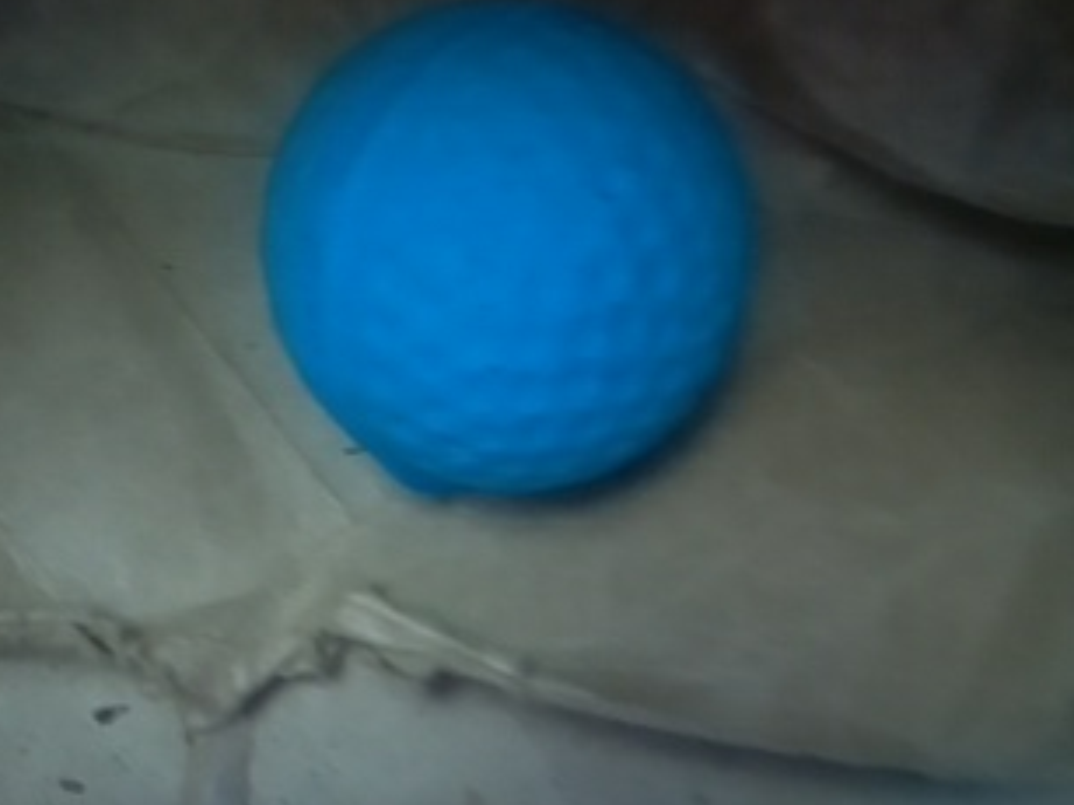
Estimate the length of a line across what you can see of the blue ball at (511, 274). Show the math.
Real size ≈ 4.1 cm
Edge pixels: (482, 5), (536, 492)
Size in the image = √((536 − 482)² + (492 − 5)²) = 490 px
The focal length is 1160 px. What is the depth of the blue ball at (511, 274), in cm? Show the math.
Distance from the camera = focal length × real size ÷ size in the image = 1160 × 4.1 ÷ 490 = 9.7 cm
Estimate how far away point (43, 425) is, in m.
0.117
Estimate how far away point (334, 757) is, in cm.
11.3
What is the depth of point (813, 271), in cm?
12.1
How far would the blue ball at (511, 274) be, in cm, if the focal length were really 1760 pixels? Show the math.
Distance from the camera = focal length × real size ÷ size in the image = 1760 × 4.1 ÷ 490 = 14.7 cm
